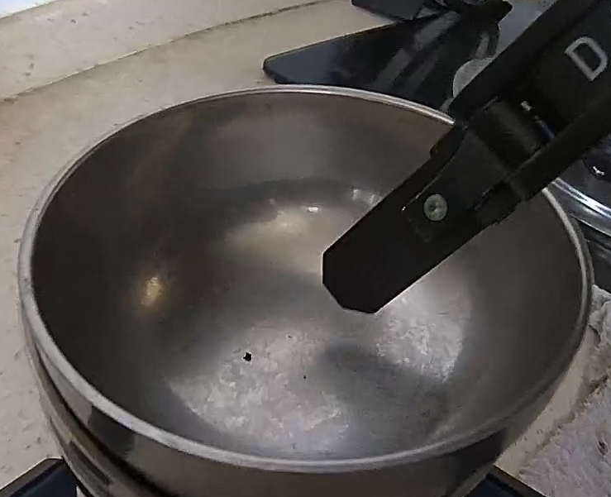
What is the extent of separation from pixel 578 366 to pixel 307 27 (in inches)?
11.44

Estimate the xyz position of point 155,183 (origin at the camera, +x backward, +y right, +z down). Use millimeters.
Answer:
(-160, -39, -17)

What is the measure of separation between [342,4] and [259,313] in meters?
0.361

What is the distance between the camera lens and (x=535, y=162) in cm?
10.3

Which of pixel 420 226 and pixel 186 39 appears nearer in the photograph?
pixel 420 226

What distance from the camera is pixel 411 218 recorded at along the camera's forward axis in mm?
123

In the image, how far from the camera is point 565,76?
9.3 cm

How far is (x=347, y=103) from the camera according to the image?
167 millimetres

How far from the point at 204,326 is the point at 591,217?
230 millimetres

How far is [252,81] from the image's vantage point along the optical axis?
0.351 meters

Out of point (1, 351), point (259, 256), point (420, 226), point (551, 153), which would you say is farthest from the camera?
point (1, 351)

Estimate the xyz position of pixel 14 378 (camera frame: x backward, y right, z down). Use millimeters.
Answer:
(-191, -98, 42)

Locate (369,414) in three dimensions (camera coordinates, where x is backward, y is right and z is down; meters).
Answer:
(-0.150, 0.016, 0.041)

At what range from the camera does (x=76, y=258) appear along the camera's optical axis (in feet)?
0.443

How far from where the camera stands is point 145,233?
0.158 m

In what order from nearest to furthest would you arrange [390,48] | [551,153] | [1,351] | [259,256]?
[551,153] < [259,256] < [1,351] < [390,48]

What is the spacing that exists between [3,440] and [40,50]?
21.7cm

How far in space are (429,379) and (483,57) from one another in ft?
1.119

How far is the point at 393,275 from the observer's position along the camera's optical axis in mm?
134

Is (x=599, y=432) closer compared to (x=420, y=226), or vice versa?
(x=420, y=226)

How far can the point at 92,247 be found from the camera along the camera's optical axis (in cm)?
14.1

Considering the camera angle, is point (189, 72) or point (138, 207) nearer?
point (138, 207)

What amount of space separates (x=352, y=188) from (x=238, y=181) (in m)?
0.033
